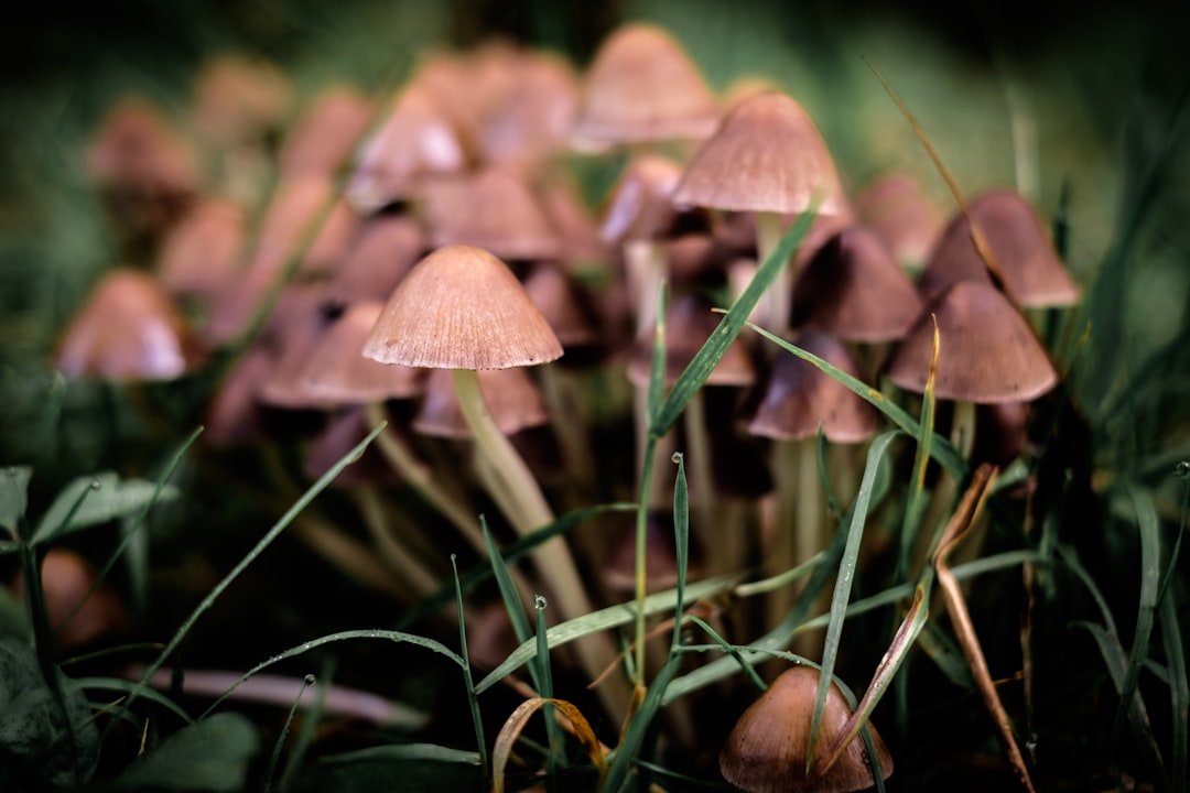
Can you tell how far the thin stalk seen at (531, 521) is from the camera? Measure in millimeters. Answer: approximately 203 millimeters
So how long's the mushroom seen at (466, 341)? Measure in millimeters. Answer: approximately 71 millimeters
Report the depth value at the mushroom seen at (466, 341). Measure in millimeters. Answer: approximately 169 millimeters
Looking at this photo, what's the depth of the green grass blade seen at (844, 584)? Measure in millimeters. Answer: approximately 160 millimeters
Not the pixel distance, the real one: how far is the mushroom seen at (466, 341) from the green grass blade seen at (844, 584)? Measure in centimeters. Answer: approximately 6.1 centimeters
